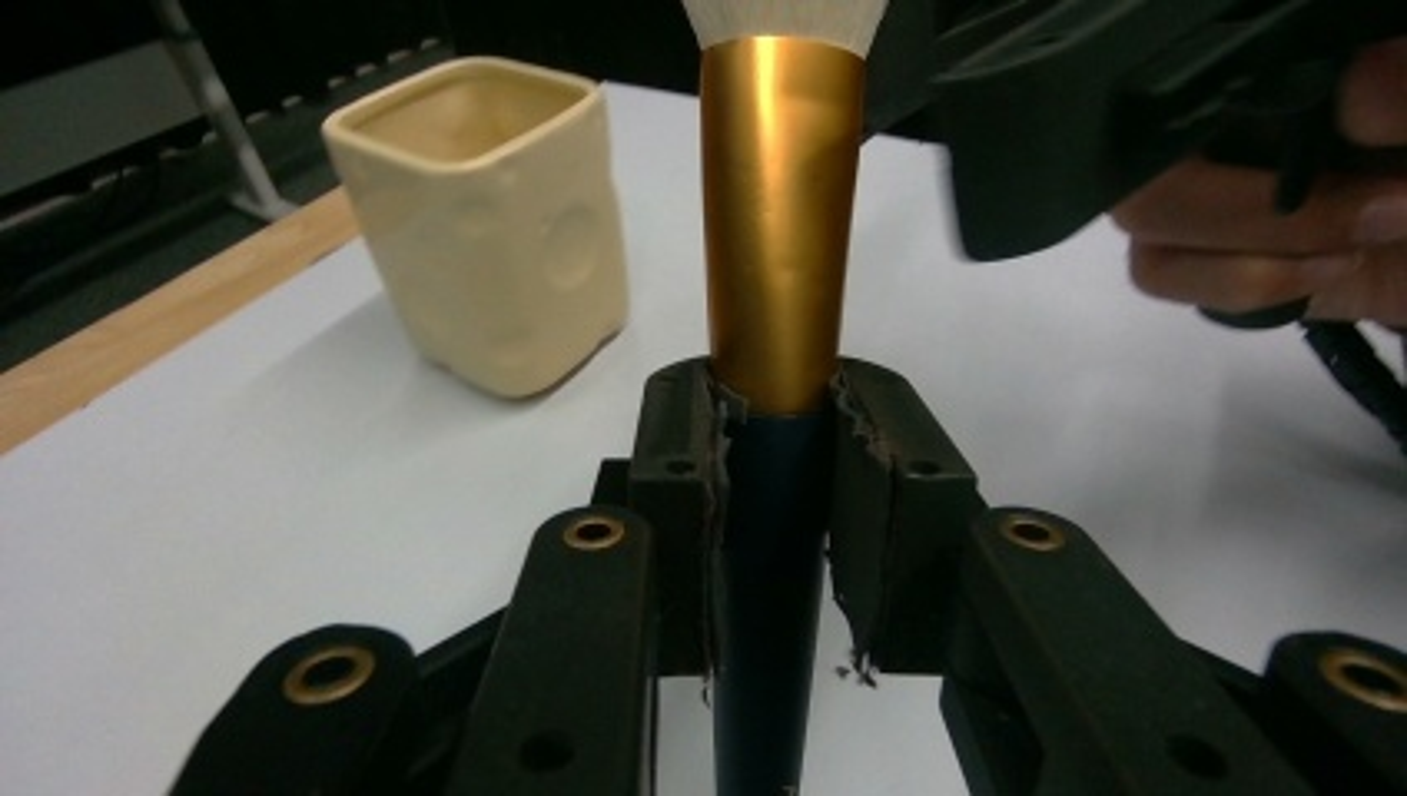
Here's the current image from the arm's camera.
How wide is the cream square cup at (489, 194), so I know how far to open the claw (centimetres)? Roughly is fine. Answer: About 10 centimetres, judging by the image.
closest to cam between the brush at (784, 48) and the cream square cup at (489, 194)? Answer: Pretty sure it's the brush.
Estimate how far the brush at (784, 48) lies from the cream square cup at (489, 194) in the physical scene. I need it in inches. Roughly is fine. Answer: About 7 inches, straight-line.
